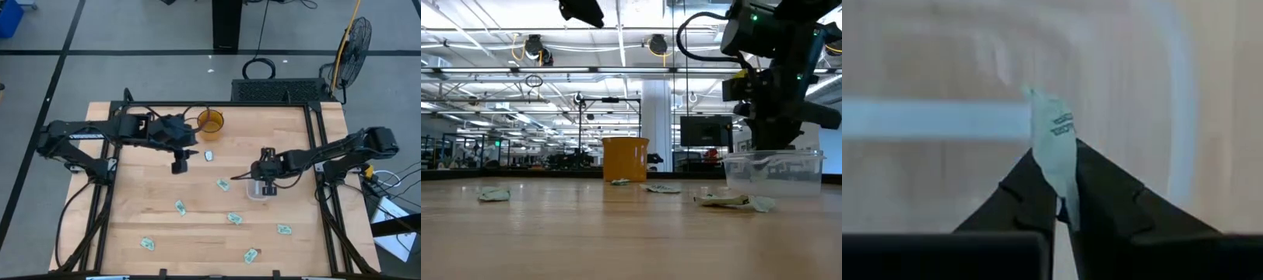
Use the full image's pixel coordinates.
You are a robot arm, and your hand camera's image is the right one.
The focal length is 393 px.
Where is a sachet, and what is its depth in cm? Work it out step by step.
Position in the image: (1052, 135)
Edge pixels: (1035, 162), (1076, 157)
Apparent size = sqrt((1076 - 1035)^2 + (162 - 157)^2) = 41 px
Actual size: about 1.0 cm
Distance from the camera = focal length * actual size / apparent size = 393 * 1.0 / 41 = 9.6 cm
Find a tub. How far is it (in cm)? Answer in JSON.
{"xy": [1162, 49], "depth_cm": 14.8}
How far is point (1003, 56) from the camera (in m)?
0.134
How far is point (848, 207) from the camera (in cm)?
12.5
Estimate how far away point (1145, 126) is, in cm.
14.8
